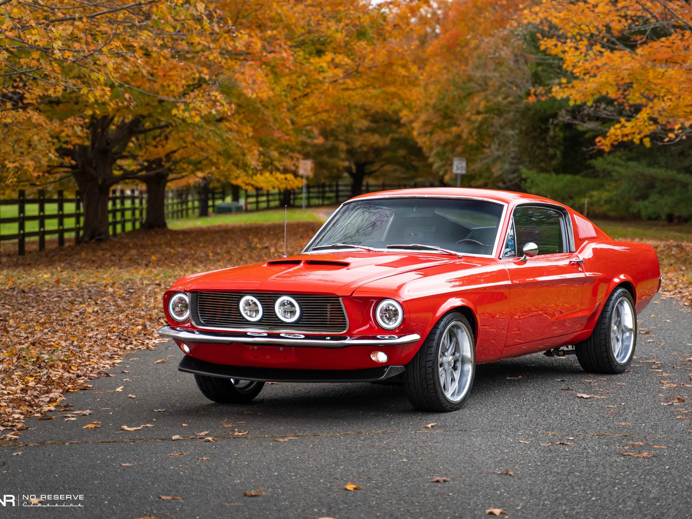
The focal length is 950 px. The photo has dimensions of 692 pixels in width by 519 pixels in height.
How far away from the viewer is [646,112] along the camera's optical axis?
19.3 m

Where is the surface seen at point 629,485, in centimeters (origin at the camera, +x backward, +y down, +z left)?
(-494, 117, -148)

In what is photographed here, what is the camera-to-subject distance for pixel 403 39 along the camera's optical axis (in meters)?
27.3

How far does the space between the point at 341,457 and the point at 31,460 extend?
1.81m

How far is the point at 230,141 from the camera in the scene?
22.4 m

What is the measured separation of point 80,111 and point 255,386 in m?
15.0

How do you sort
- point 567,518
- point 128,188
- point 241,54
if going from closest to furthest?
point 567,518 → point 241,54 → point 128,188

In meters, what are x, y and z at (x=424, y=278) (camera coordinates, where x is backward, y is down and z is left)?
(-6.35, 0.13, -0.52)

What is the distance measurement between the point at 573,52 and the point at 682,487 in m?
15.6

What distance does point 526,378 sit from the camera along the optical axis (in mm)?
8214

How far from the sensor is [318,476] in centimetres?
511

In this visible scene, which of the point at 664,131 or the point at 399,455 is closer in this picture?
the point at 399,455

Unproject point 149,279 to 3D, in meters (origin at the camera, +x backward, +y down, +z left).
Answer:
(-16.67, 0.34, 3.42)

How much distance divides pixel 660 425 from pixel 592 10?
14.1 m

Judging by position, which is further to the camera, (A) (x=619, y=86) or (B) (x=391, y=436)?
(A) (x=619, y=86)

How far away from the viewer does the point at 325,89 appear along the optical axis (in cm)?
2671

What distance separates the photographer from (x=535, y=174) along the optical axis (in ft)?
128

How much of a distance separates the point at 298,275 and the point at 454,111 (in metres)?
45.6

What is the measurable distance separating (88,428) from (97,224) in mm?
22091

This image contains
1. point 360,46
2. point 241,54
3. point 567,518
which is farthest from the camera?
point 360,46

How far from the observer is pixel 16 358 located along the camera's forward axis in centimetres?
905

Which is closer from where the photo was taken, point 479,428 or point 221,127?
point 479,428

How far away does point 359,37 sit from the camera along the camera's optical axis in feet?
80.4
